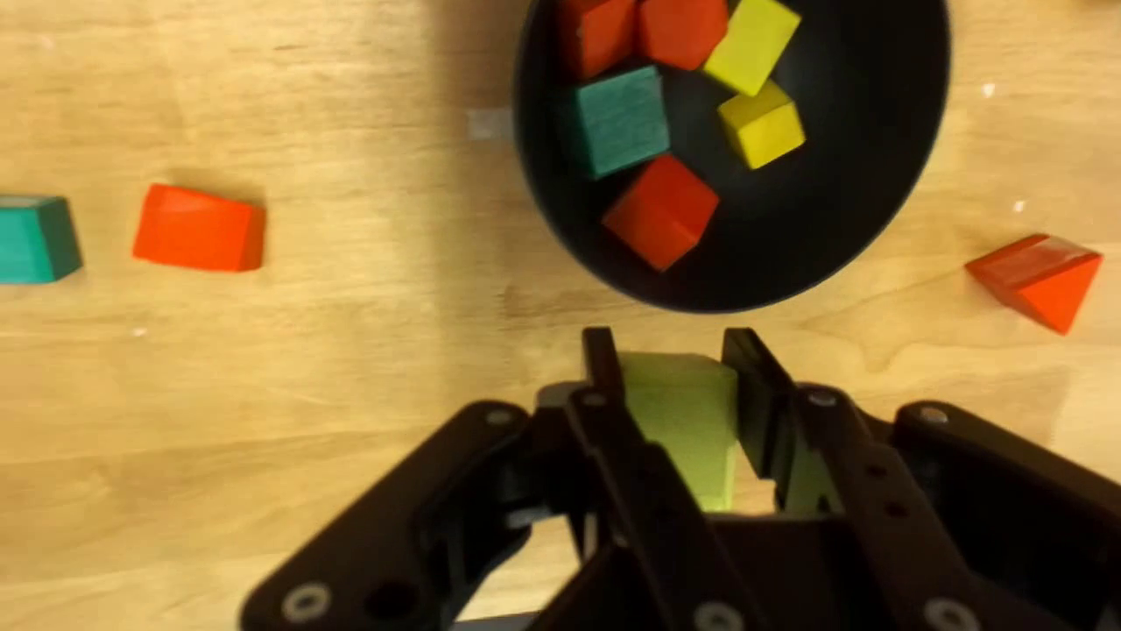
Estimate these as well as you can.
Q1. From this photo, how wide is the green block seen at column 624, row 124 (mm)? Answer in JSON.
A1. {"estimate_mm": 41}

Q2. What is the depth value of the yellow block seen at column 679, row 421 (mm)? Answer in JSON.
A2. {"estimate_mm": 150}

